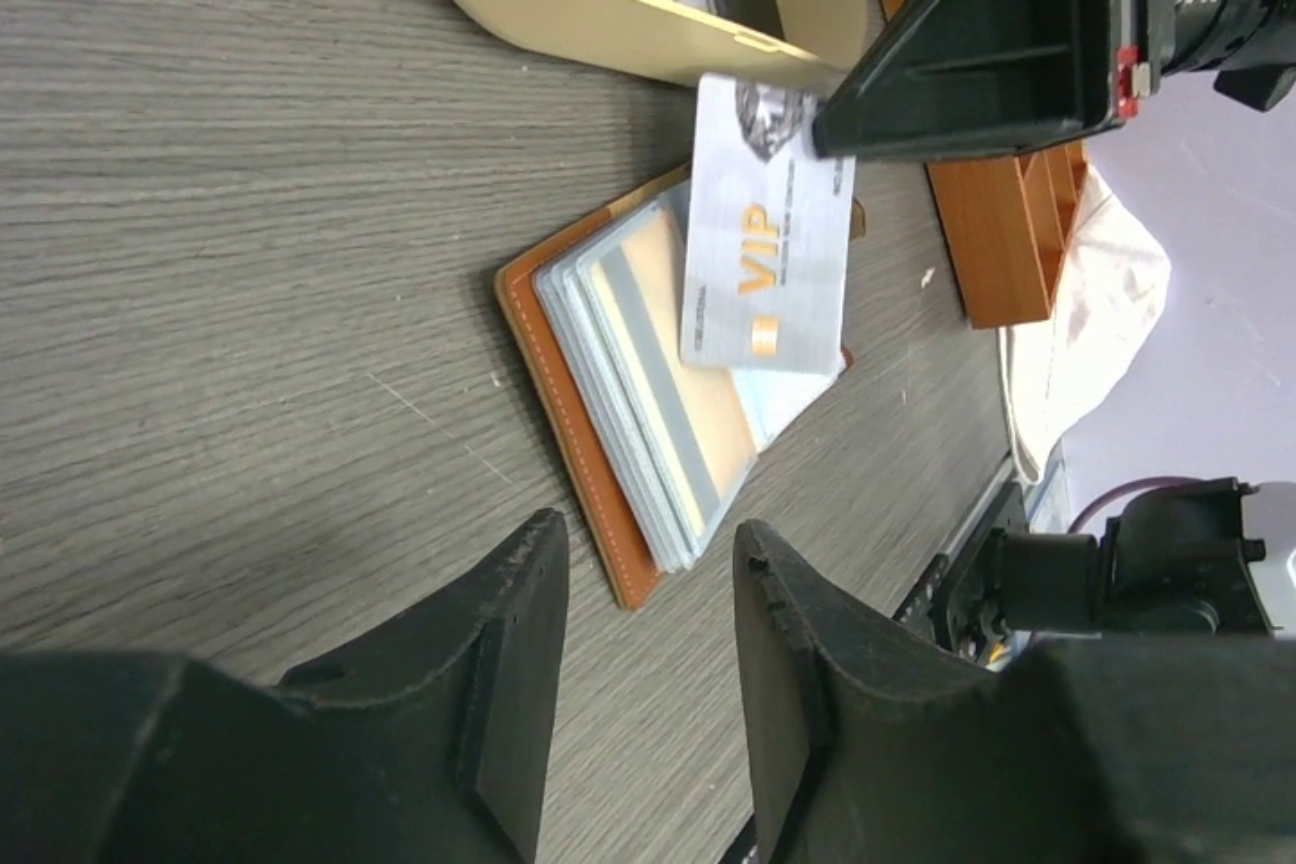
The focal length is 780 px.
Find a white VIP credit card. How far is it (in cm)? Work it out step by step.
Pixel: (769, 215)
Endpoints: (758, 367), (779, 89)
Span in the image = sqrt((779 - 758)^2 + (367 - 89)^2) = 279 px
Real span: about 8.3 cm
Depth = focal length * real span / span in the image = 780 * 8.3 / 279 = 23.2 cm
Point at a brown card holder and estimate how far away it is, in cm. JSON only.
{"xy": [636, 575], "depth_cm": 22.1}
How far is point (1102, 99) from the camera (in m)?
0.23
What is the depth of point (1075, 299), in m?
0.62
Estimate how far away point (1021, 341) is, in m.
0.59
